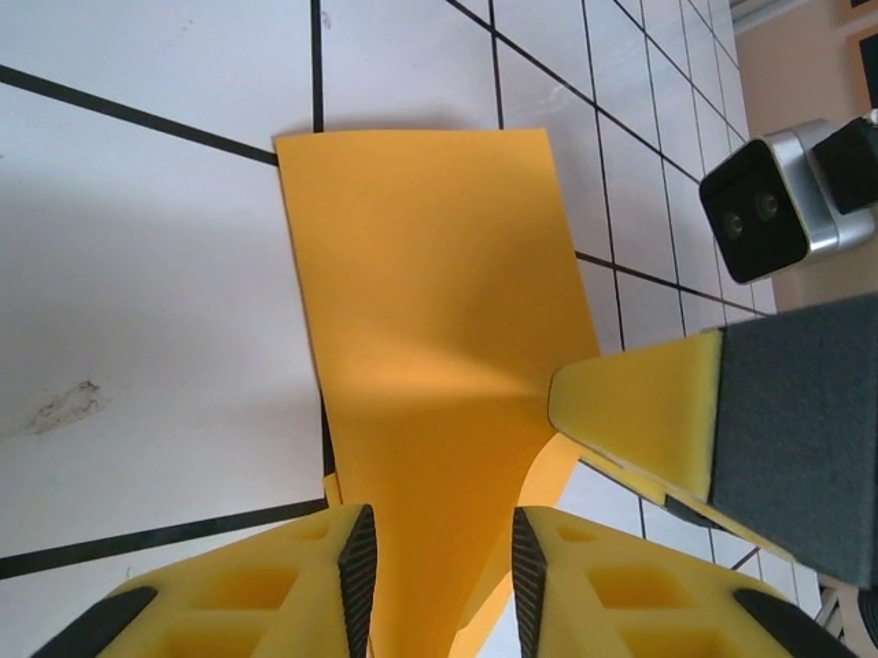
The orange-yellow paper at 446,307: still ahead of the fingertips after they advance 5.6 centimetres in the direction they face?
Yep.
